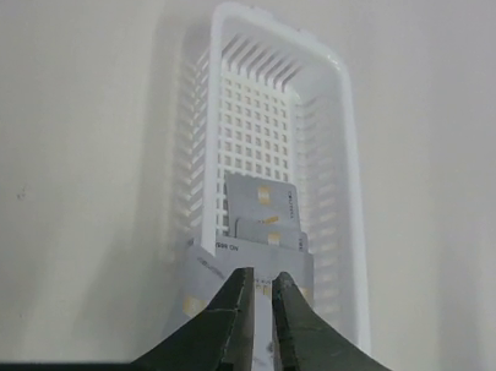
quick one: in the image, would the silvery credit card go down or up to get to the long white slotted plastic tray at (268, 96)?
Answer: up
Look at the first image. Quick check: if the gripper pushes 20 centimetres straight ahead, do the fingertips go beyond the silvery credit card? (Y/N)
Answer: Y
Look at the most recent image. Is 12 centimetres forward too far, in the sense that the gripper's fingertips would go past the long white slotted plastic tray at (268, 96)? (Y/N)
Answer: N
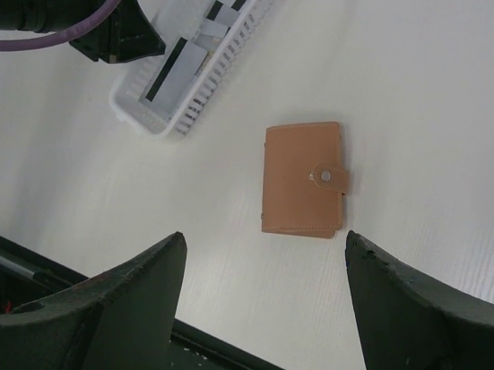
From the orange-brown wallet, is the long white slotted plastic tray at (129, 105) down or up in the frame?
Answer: up
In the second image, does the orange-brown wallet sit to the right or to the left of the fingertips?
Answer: right
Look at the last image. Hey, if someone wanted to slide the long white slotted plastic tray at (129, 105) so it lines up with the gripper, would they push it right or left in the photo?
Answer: right
